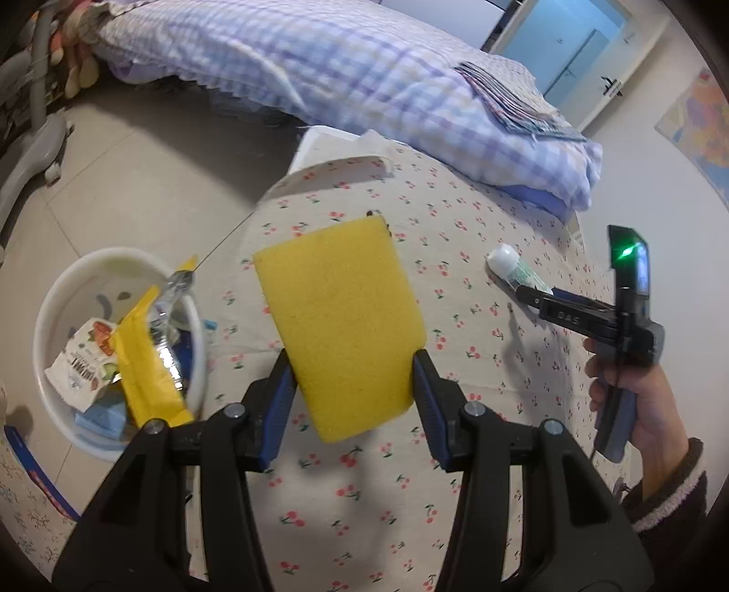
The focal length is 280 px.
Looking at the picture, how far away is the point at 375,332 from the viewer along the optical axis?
112 millimetres

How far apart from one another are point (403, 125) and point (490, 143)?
13.4 cm

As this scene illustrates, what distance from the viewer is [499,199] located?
388 mm

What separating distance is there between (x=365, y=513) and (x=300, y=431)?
82mm

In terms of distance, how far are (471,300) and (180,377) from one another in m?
0.278

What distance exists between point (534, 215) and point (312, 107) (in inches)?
17.10

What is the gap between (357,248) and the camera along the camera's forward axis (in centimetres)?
11.5

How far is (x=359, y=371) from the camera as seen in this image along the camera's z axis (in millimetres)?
107

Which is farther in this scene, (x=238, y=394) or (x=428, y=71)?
(x=428, y=71)

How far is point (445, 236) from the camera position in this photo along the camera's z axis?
12.03 inches

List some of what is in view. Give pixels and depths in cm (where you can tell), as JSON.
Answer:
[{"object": "yellow bag", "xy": [141, 364], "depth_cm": 15.6}, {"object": "cherry-print bed sheet", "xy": [455, 364], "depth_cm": 23.7}, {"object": "yellow sponge", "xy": [342, 318], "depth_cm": 10.9}, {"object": "white basin", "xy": [59, 291]}]

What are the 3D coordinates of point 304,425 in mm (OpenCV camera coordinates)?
(-35, 98, 180)

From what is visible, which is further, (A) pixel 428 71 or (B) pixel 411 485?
(A) pixel 428 71

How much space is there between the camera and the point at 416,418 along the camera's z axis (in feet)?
0.666

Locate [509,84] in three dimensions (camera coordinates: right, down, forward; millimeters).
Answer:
(292, -379, 363)

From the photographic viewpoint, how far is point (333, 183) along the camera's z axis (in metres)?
0.294

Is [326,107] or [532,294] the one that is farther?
[326,107]

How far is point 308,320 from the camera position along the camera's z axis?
10.6 centimetres
